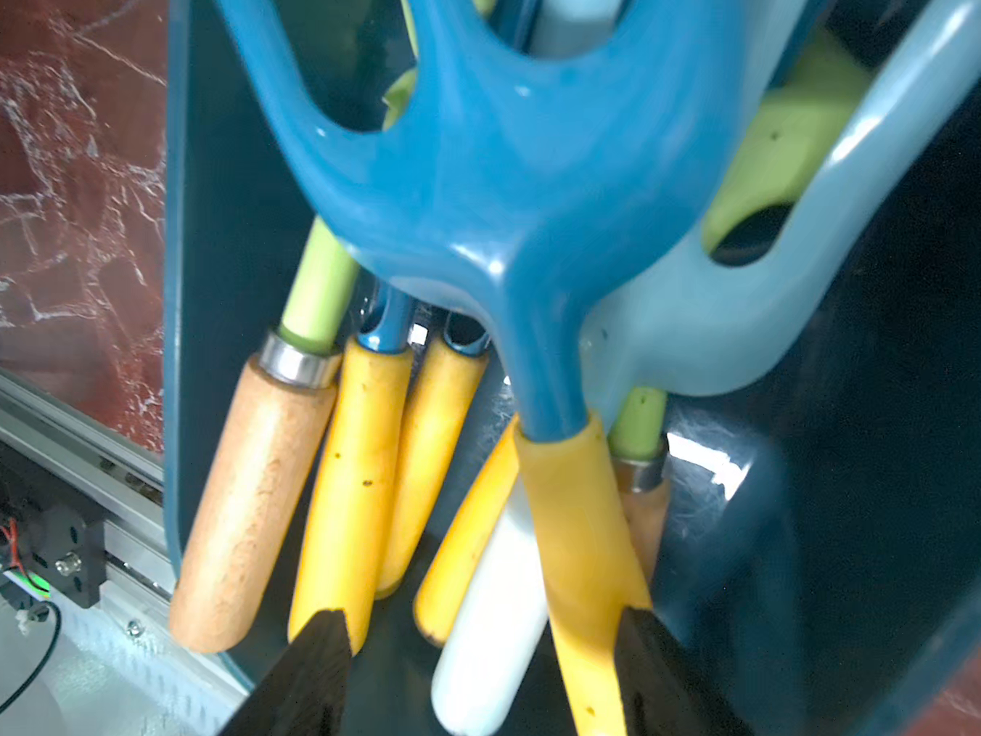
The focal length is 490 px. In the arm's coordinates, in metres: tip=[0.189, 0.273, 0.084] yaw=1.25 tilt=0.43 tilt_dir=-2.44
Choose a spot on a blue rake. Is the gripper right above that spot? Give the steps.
Blue rake: pixel (509, 176)
Where the gripper would land: (523, 545)
Offset right in the image ~ 0.005 m, ignoring height (the point only appears left of the landing spot because of the viewpoint)
Offset up in the image ~ 0.078 m
Image right, in the arm's axes = (cos(yaw), sin(yaw)) = (cos(1.25), sin(1.25)) = (0.315, 0.949)
Image up, in the arm's axes = (-sin(yaw), cos(yaw)) = (-0.949, 0.315)
Move = offset right * image right + offset up * image up = 0.005 * (0.315, 0.949) + 0.078 * (-0.949, 0.315) = (-0.072, 0.029) m
Target = tip + move = (0.189, 0.273) + (-0.072, 0.029) = (0.117, 0.302) m
Length of the move = sqrt((-0.072)**2 + 0.029**2) = 0.078 m
Lined up (within 0.02 m)? 0.078 >= 0.02, so no
